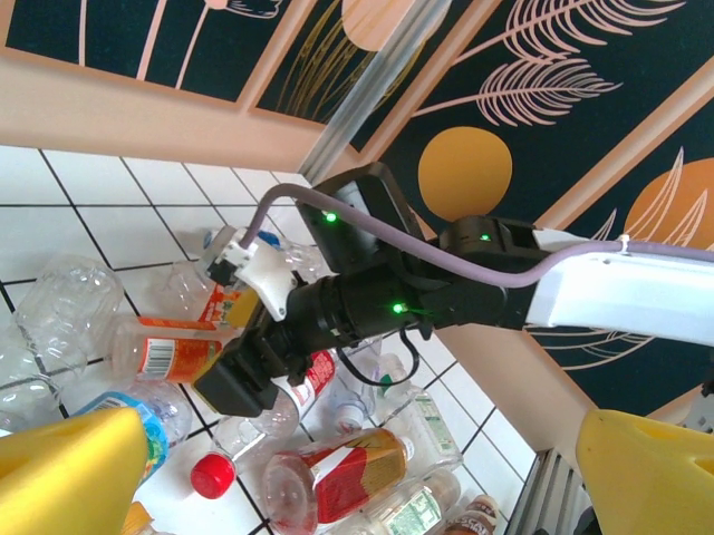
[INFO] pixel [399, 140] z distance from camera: 0.873 meters
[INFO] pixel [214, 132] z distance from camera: 0.712 meters
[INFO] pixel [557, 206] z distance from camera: 0.739 meters
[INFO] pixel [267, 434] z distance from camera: 0.413 meters
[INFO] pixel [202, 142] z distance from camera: 0.710 meters
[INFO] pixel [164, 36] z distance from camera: 0.537 meters
